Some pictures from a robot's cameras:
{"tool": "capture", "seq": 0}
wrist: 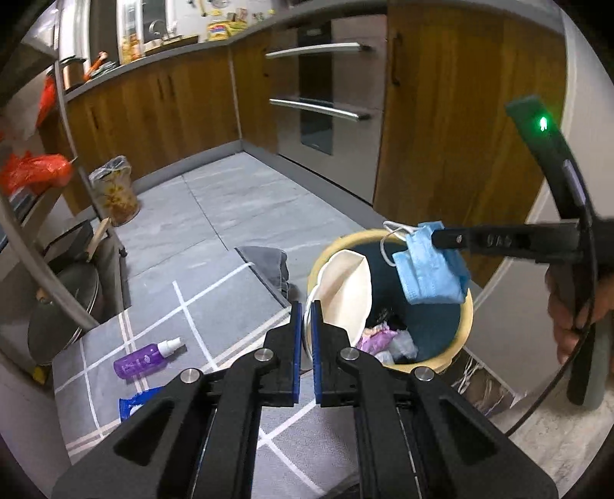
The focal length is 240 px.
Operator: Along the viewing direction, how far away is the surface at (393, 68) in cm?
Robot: ~41.8cm
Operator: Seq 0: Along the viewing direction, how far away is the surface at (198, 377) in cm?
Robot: ~6.5cm
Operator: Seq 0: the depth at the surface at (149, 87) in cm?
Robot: ~83.0cm
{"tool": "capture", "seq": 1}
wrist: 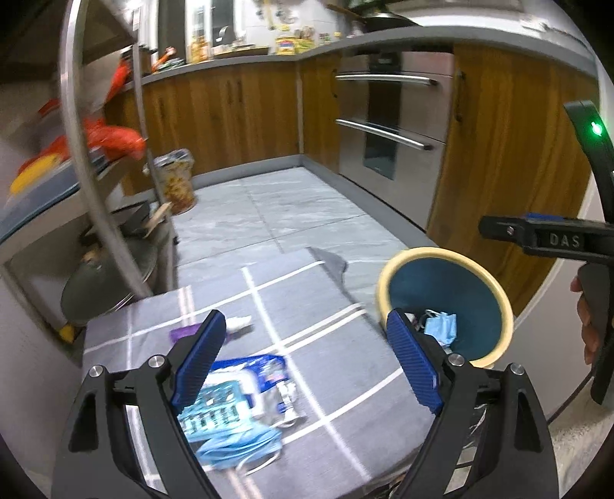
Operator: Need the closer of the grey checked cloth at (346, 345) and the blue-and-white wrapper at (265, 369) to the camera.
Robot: the blue-and-white wrapper
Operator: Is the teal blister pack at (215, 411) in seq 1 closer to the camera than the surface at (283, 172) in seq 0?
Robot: yep
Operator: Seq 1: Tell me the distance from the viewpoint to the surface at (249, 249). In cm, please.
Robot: ~87.2cm
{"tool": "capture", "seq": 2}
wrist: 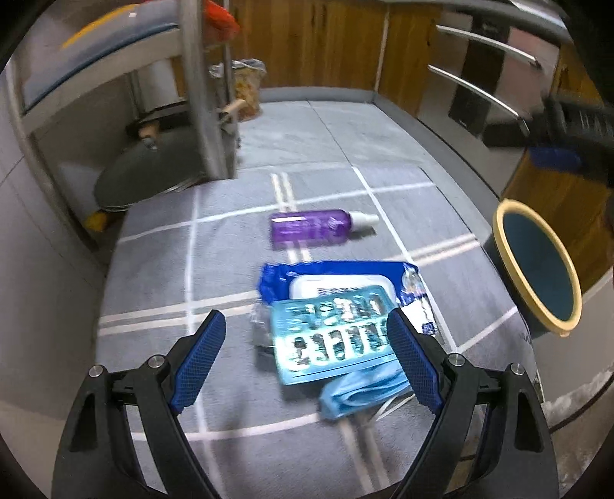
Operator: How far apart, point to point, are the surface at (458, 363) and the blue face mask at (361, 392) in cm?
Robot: ~9.1cm
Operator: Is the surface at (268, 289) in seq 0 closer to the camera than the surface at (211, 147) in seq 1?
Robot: yep
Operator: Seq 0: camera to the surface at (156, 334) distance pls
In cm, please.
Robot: ~30.8cm
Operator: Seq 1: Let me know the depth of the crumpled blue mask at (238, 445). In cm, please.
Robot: ~17.2cm
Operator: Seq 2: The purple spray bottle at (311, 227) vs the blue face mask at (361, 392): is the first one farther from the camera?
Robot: yep
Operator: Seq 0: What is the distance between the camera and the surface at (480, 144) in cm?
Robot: ~35.6cm
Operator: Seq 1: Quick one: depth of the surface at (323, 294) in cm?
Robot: ~38.8cm
